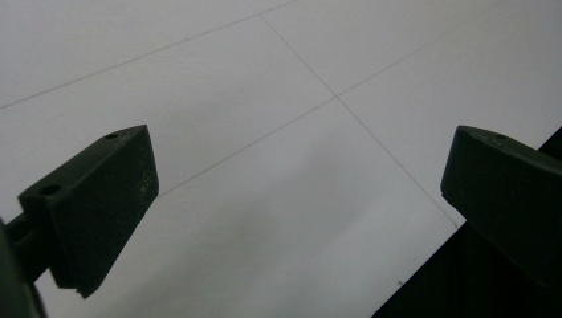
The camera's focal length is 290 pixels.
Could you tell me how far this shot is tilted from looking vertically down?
27 degrees.
